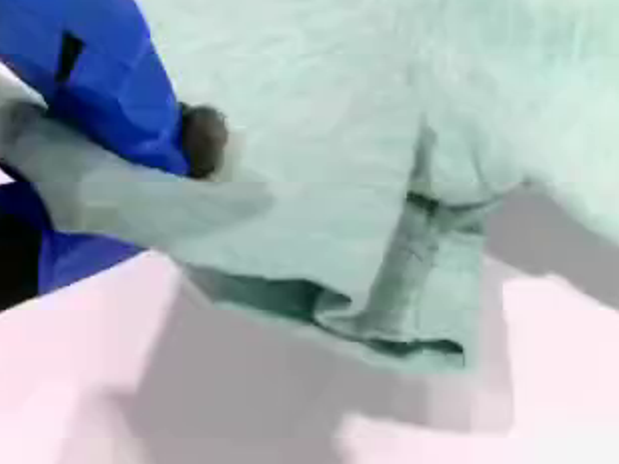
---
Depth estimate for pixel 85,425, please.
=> Approx. 0.169 metres.
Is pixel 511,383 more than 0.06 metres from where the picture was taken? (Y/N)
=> Y.
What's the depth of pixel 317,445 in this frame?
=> Approx. 0.141 metres.
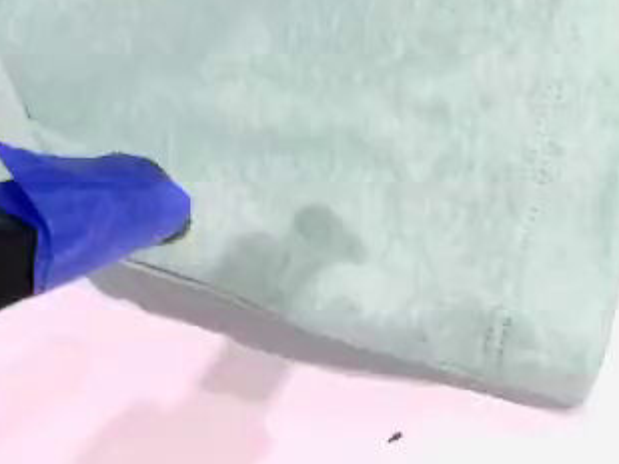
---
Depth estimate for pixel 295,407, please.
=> Approx. 0.156 metres.
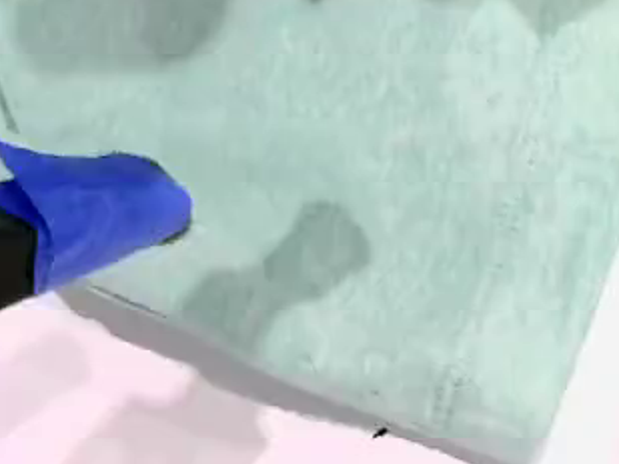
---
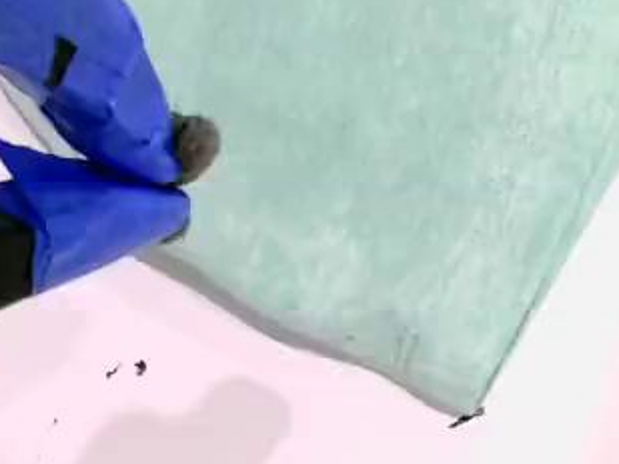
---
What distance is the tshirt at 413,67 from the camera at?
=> Approx. 0.176 metres.
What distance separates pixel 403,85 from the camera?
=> Approx. 0.176 metres.
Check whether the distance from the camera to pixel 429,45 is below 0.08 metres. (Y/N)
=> N.
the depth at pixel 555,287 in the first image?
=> Approx. 0.124 metres.
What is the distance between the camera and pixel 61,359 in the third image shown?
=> Approx. 0.172 metres.
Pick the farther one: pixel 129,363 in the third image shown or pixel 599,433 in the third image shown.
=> Pixel 129,363 in the third image shown.
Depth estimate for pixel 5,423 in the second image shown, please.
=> Approx. 0.169 metres.
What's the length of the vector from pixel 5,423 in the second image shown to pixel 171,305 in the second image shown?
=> Approx. 0.042 metres.
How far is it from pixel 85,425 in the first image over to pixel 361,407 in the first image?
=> Approx. 0.062 metres.
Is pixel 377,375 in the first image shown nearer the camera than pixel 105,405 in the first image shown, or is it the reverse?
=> Pixel 377,375 in the first image shown.
